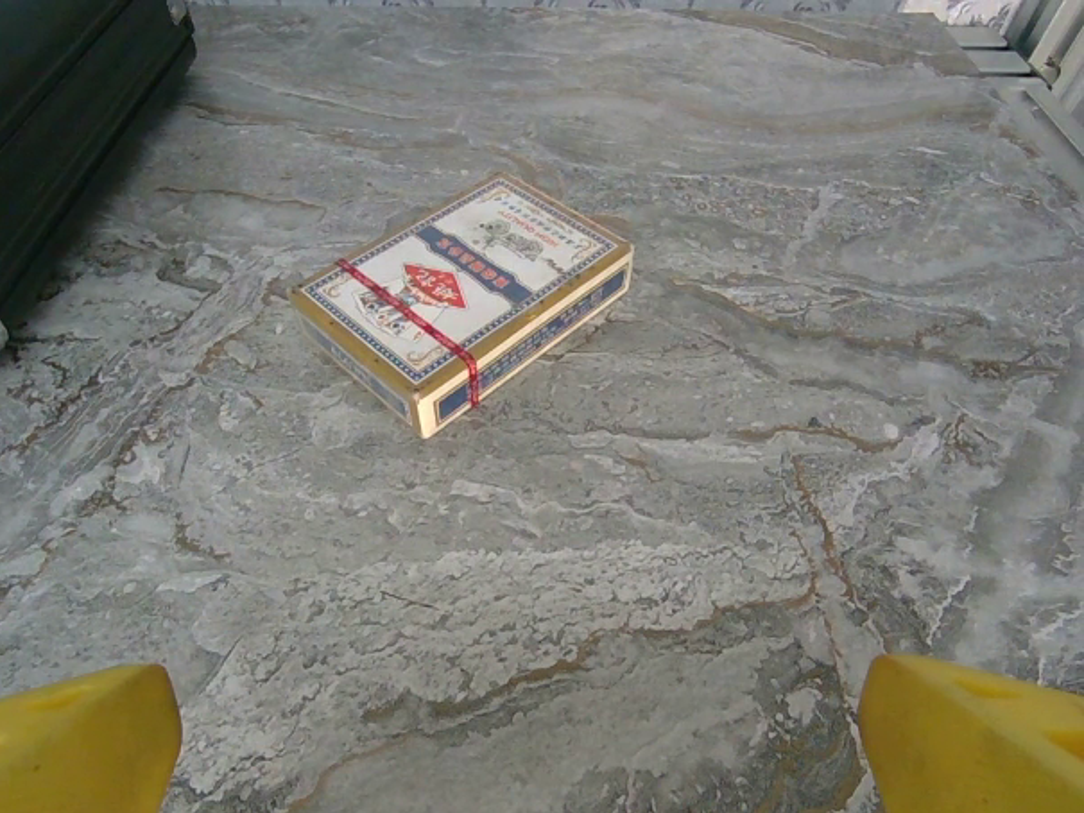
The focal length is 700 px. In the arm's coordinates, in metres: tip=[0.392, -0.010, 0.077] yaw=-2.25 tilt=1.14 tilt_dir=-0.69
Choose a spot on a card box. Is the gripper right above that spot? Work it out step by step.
Card box: at (466, 296)
Where the gripper would land: (520, 799)
Error right in the image ≈ -0.012 m
Error up in the image ≈ 0.126 m
Image right, in the arm's axes = (cos(yaw), sin(yaw)) = (cos(-2.25), sin(-2.25)) = (-0.628, -0.778)
Image up, in the arm's axes = (-sin(yaw), cos(yaw)) = (0.778, -0.628)
Move = error right × image right + error up × image up = -0.012 × (-0.628, -0.778) + 0.126 × (0.778, -0.628) = (0.106, -0.070) m
Target = tip + move = (0.392, -0.010) + (0.106, -0.070) = (0.498, -0.080) m
Distance to move = √(0.106² + (-0.070)²) = 0.127 m
Lined up (within 0.02 m)? 0.127 ≥ 0.02, so no
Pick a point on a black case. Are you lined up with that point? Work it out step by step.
Black case: at (27, 126)
Where the gripper would land: (520, 799)
Error right in the image ≈ -0.143 m
Error up in the image ≈ 0.172 m
Image right, in the arm's axes = (cos(yaw), sin(yaw)) = (cos(-2.25), sin(-2.25)) = (-0.628, -0.778)
Image up, in the arm's axes = (-sin(yaw), cos(yaw)) = (0.778, -0.628)
Move = error right × image right + error up × image up = -0.143 × (-0.628, -0.778) + 0.172 × (0.778, -0.628) = (0.224, 0.003) m
Target = tip + move = (0.392, -0.010) + (0.224, 0.003) = (0.616, -0.007) m
Distance to move = √(0.224² + 0.003²) = 0.224 m
Lined up (within 0.02 m)? 0.224 ≥ 0.02, so no
